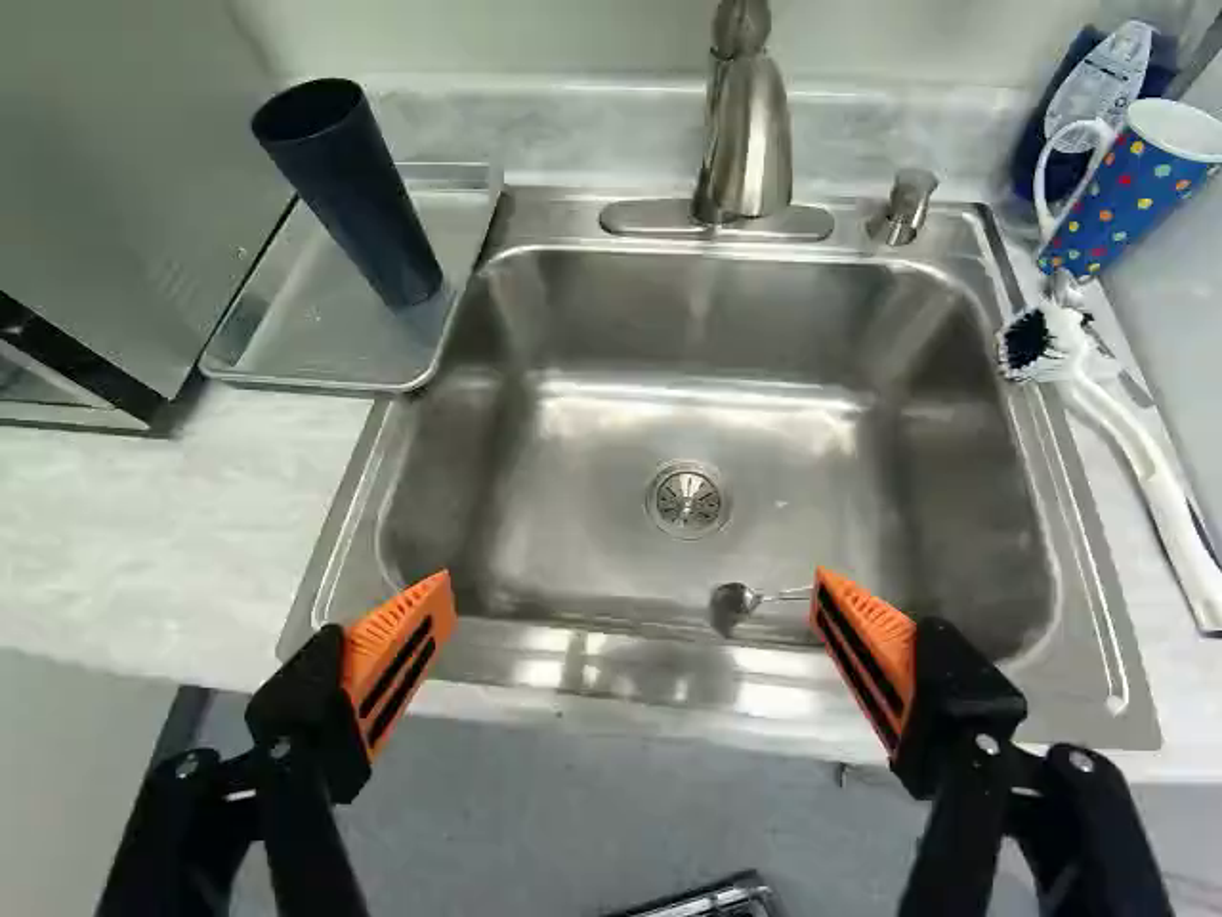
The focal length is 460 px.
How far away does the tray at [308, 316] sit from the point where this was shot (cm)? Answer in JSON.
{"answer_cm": 47.8}
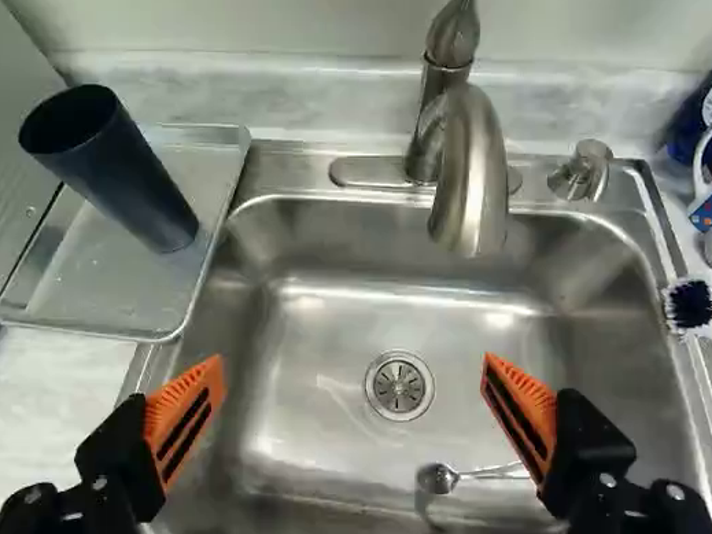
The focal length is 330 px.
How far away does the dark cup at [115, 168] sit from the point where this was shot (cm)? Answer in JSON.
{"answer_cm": 29.3}
